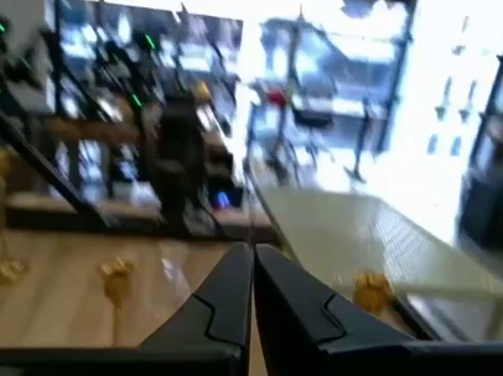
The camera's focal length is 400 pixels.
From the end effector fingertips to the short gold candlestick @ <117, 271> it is 28.6 cm.
